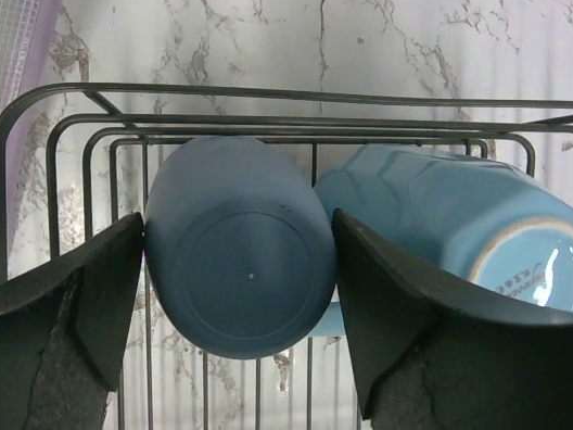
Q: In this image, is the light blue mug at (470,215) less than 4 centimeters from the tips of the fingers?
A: no
